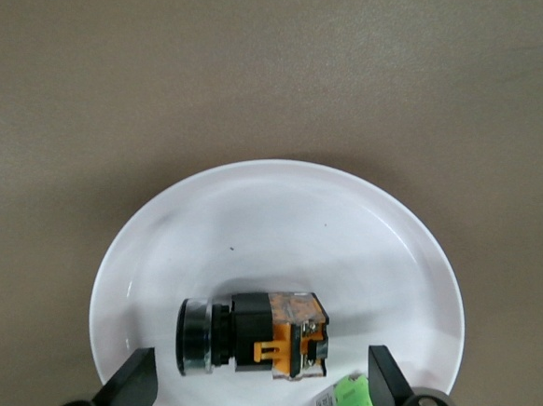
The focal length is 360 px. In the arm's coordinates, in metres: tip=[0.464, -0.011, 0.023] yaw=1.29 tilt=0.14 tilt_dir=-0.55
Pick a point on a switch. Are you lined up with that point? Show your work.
Switch: at (256, 334)
Spot straight below the gripper: (261, 353)
Offset right in the image ≈ -0.002 m
Offset up in the image ≈ 0.012 m
Image right, in the arm's axes = (cos(yaw), sin(yaw)) = (cos(1.29), sin(1.29)) = (0.277, 0.961)
Image up, in the arm's axes = (-sin(yaw), cos(yaw)) = (-0.961, 0.277)
Move = offset right × image right + offset up × image up = -0.002 × (0.277, 0.961) + 0.012 × (-0.961, 0.277) = (-0.012, 0.001) m
New position = tip + move = (0.464, -0.011) + (-0.012, 0.001) = (0.452, -0.010) m
Distance to move = √((-0.012)² + 0.001²) = 0.012 m
Lined up (within 0.02 m)? 0.012 < 0.02, so yes
